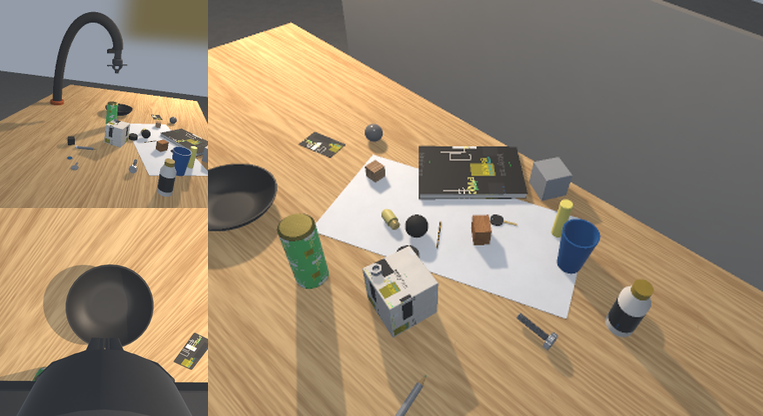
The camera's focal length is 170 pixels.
[request] How far from the camera would you say the surface at (x=157, y=274) is? Reply in plain English.
[reply] Somewhere near 0.343 m.
[request] How far from the camera would you say the card at (x=193, y=351) is? Reply in plain English.
[reply] 0.400 m from the camera.
[request] Using depth, how far is the card at (x=193, y=351) from the bowl at (x=109, y=304)? Reply in plain English.
[reply] roughly 0.229 m
[request] For the surface at (x=105, y=211) and the surface at (x=136, y=353), whose distance to the camera is larger? Reply in plain English.
[reply] the surface at (x=136, y=353)
